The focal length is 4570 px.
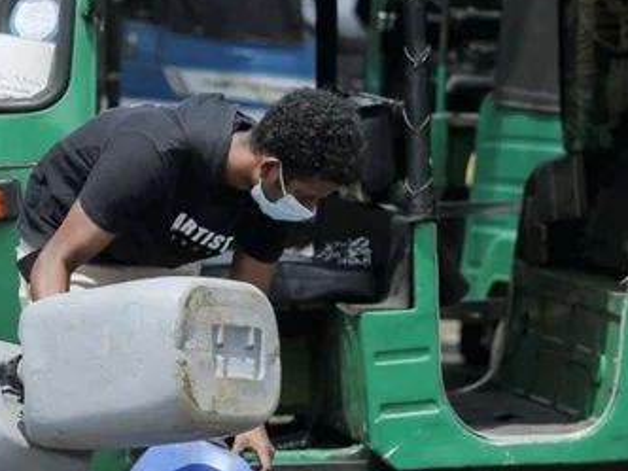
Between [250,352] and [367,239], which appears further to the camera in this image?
[367,239]

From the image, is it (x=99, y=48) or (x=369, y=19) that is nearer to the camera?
(x=99, y=48)

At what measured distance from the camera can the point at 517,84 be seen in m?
20.3

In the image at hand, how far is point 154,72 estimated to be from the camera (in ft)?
94.0

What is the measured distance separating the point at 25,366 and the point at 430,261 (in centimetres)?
298

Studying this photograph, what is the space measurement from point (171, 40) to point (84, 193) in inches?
699

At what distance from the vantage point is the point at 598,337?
1387 cm

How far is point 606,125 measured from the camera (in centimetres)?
1542

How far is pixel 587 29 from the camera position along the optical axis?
15331 mm

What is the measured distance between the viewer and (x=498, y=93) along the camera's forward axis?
2047cm

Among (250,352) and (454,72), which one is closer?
(250,352)

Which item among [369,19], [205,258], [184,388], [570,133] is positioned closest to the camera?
[184,388]

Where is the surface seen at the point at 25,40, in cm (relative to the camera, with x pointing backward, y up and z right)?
(-1327, 57, -84)

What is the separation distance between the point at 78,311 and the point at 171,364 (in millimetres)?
332

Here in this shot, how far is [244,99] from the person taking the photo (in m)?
28.0

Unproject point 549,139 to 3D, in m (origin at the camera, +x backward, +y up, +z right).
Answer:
(-20.00, 0.42, 1.03)

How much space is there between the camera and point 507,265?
19956mm

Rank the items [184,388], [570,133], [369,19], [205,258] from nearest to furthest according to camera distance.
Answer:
1. [184,388]
2. [205,258]
3. [570,133]
4. [369,19]

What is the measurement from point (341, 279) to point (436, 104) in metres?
8.26

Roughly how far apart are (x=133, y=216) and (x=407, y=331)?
1.92 metres

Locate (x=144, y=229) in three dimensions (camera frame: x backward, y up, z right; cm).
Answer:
(-1157, 1, -43)

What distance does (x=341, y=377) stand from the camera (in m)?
13.4

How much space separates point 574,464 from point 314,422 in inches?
37.4
